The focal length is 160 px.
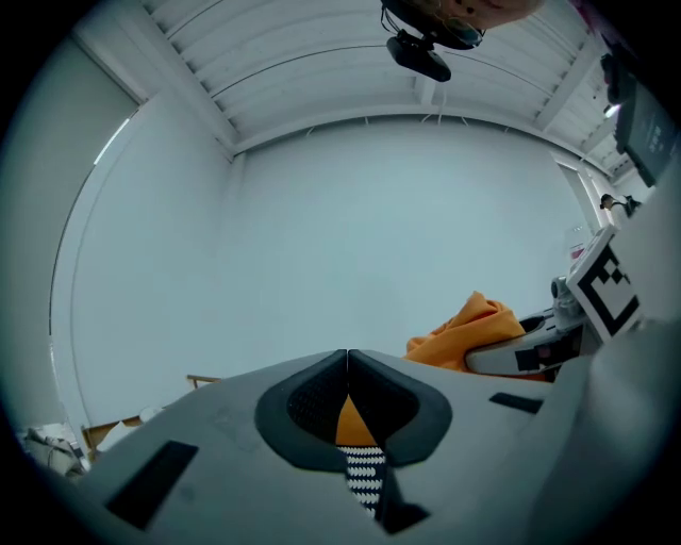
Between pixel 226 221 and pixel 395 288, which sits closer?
pixel 395 288

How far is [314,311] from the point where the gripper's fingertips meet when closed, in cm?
85.8

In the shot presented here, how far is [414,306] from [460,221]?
67.8 cm

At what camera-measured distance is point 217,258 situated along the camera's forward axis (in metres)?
1.05

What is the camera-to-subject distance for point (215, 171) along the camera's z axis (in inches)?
39.87

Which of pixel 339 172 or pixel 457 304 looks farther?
pixel 339 172

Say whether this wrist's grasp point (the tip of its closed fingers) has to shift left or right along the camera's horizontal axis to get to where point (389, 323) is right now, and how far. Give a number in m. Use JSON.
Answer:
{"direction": "right", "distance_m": 0.267}

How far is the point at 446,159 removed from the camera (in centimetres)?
103.9

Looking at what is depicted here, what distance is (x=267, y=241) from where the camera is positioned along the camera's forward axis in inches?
41.43

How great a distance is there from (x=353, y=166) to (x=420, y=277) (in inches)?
37.14

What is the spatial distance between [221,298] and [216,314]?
121mm

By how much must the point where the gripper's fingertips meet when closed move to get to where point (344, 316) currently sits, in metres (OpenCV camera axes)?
(0.006, 0.209, 0.797)

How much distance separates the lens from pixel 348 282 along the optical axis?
0.94m

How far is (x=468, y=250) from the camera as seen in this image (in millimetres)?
899

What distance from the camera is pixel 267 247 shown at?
1.04 meters

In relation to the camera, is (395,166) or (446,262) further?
(395,166)

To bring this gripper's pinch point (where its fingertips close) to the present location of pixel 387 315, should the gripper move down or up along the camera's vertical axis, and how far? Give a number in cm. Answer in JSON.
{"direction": "down", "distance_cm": 20.1}

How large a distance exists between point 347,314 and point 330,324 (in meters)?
0.12

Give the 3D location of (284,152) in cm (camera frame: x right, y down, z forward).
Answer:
(-51.7, -107.6, 121.5)

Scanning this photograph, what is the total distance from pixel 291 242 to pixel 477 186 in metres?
1.50

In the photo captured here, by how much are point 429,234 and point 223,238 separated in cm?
147.8

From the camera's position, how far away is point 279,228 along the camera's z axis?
1.06 meters

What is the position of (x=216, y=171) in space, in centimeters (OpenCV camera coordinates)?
(-106.1, -84.4, 102.4)

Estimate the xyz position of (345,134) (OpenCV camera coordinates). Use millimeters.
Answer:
(31, -1228, 1183)

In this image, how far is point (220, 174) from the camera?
1.07m
